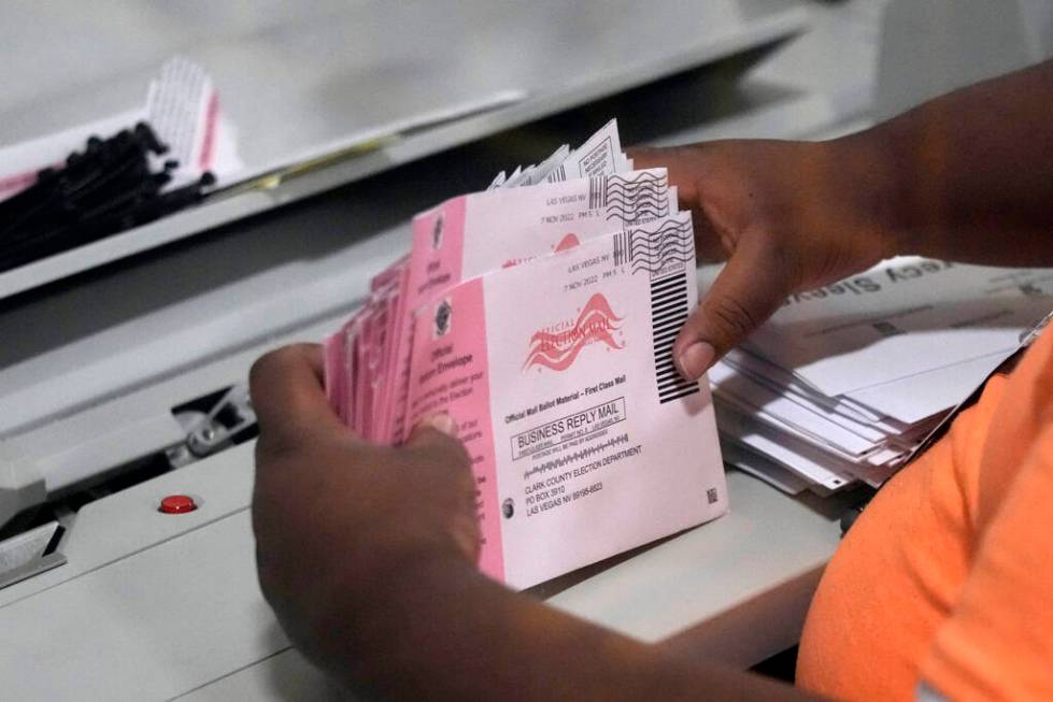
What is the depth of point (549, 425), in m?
1.384
